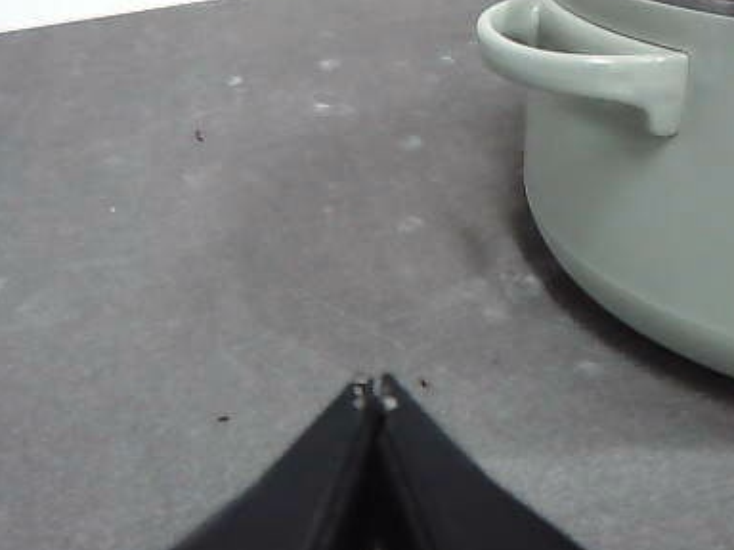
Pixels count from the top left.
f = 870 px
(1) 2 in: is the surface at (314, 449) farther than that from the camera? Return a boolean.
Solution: true
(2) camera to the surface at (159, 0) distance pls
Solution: approximately 29.6 in
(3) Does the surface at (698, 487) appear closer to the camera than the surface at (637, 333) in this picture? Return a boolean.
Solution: true
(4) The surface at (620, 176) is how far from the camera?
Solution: approximately 10.8 in
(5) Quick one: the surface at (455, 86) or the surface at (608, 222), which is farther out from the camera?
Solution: the surface at (455, 86)
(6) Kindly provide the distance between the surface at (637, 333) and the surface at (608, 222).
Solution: approximately 2.2 in
